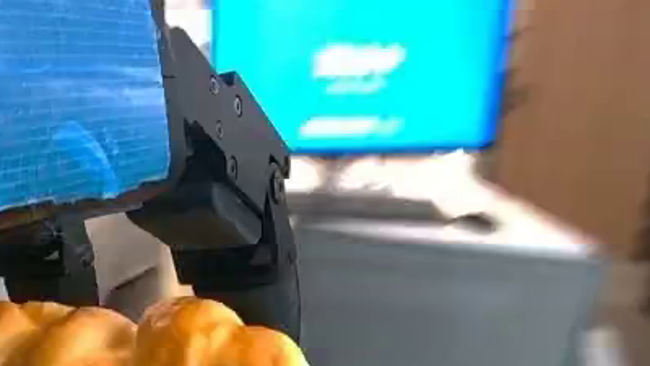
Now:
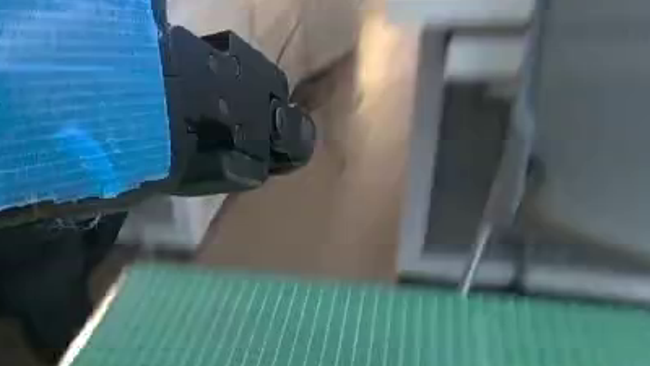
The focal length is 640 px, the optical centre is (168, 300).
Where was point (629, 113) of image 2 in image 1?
[367, 328]
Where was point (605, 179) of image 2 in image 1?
out of view
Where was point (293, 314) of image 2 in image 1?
out of view
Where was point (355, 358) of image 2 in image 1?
out of view
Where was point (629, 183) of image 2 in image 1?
out of view
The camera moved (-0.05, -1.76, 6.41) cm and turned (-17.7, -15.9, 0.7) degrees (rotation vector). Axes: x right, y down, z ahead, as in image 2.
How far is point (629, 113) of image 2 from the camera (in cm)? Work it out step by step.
In image 1: (367, 328)
Lens distortion: too large to triangulate
Depth ≈ 80.7 cm
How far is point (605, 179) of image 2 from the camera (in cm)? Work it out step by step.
In image 1: out of view, so can't triangulate
Depth ≈ 87.2 cm
